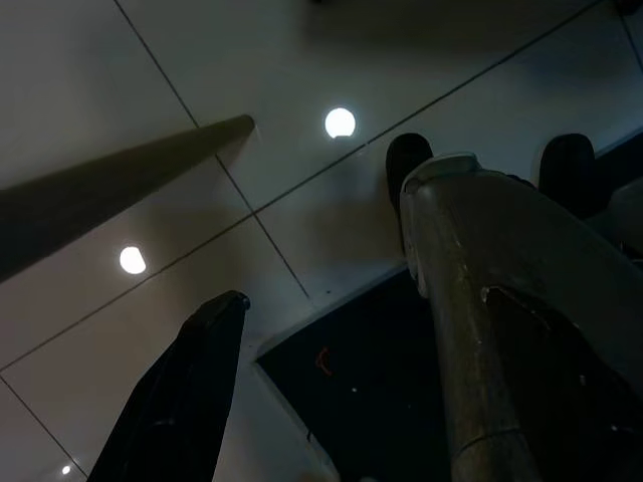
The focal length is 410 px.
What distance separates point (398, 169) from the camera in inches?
23.48

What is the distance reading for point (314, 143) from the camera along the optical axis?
620 mm

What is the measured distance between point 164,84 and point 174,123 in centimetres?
5.6

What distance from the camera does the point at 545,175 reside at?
24.09 inches

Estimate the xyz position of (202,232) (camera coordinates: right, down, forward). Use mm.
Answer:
(-196, -11, 654)

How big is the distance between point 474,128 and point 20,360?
2.798 feet

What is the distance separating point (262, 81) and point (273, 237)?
0.235 m

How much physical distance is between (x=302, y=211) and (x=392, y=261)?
0.163 metres

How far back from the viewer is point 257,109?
2.008 ft

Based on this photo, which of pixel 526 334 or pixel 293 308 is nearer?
pixel 526 334

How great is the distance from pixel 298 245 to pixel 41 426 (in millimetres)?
587

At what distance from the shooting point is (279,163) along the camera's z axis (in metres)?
0.628

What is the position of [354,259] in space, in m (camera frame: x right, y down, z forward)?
(0.046, 0.032, 0.658)

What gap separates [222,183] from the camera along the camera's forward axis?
0.637m

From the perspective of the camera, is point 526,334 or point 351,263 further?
point 351,263

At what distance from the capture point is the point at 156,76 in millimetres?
604

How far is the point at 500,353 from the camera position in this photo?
0.343 ft

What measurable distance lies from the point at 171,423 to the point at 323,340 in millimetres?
630

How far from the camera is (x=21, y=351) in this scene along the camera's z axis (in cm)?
71.4

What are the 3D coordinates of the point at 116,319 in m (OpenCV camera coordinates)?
(-0.356, 0.137, 0.695)
